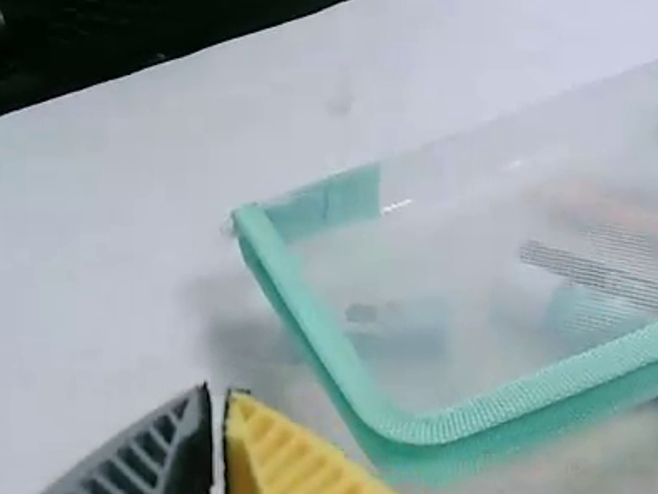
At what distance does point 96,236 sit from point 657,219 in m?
0.244

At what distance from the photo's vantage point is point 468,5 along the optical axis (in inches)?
18.23

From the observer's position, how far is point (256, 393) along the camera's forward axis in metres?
0.272

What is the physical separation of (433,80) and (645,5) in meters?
0.123

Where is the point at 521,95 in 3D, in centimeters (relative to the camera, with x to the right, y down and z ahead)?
(9.4, -7.4, 38.5)

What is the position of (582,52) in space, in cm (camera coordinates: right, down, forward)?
(12.8, -9.9, 40.6)

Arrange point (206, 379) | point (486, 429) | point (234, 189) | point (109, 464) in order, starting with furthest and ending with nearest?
1. point (234, 189)
2. point (206, 379)
3. point (486, 429)
4. point (109, 464)

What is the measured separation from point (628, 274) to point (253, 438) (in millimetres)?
207

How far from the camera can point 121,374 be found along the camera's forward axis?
11.36 inches

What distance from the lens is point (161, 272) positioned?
0.330 meters

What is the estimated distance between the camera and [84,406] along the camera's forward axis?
0.279 metres

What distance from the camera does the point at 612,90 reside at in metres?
0.374

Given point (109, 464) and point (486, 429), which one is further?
point (486, 429)

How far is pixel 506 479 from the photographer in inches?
9.14

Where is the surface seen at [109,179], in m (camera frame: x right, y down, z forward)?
(-0.115, -0.036, 0.391)

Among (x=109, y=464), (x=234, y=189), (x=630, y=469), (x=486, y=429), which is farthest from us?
(x=234, y=189)

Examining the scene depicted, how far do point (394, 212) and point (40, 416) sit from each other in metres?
0.170

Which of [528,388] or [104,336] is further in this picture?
[104,336]

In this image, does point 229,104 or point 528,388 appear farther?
point 229,104

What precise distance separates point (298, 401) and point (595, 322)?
107 mm

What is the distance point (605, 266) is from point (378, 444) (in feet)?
0.464

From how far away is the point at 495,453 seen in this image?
0.632 feet

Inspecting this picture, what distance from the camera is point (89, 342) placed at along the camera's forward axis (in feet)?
0.997
